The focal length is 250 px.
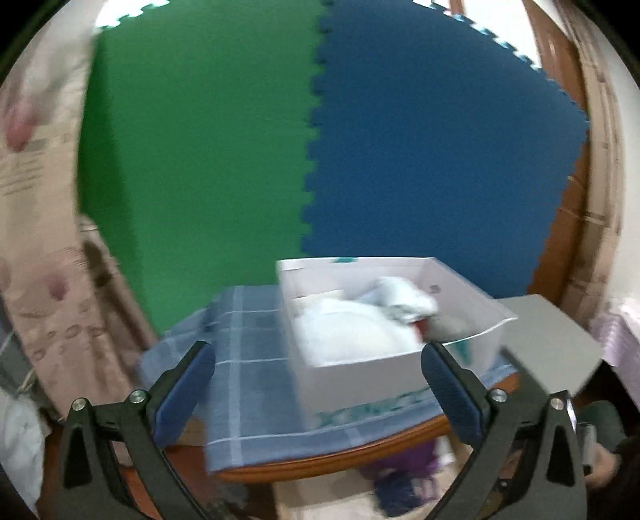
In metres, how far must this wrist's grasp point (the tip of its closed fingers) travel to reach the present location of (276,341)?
0.261

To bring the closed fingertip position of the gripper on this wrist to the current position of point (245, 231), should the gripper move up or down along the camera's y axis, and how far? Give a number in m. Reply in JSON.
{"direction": "up", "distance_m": 0.129}

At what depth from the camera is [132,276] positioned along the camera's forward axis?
528 mm

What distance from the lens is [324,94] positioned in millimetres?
423

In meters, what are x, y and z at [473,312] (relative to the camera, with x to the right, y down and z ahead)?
(0.253, 0.065, 0.340)

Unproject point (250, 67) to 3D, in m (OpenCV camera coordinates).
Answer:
(-0.143, -0.431, 0.368)

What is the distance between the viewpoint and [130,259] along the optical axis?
20.27 inches

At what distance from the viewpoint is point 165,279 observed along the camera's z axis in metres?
0.552

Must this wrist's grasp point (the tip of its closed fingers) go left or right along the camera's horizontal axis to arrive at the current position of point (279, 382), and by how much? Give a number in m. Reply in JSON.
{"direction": "left", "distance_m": 0.051}

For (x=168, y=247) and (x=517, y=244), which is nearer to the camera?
(x=168, y=247)

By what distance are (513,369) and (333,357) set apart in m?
0.341

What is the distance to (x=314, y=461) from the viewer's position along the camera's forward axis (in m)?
0.201

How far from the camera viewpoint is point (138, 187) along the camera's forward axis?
1.491ft

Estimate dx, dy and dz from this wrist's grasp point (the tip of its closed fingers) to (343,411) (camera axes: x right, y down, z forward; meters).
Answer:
(0.026, 0.109, 0.094)

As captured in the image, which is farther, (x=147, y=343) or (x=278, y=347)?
(x=147, y=343)

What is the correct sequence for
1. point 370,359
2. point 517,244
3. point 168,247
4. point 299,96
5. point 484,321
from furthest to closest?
1. point 517,244
2. point 168,247
3. point 299,96
4. point 484,321
5. point 370,359

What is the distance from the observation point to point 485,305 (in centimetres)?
31.4

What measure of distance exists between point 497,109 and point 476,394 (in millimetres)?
772

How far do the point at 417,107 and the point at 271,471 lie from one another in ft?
2.307

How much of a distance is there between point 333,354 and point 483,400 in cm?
22.1

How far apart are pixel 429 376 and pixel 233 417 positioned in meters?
0.236

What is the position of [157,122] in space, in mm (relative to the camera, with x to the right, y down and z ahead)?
(-369, -342, 394)

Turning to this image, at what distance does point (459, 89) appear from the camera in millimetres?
413

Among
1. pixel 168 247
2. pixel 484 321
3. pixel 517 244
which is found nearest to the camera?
pixel 484 321

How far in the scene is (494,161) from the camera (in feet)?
1.736

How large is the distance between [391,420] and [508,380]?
238mm

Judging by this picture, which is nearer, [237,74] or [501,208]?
[237,74]
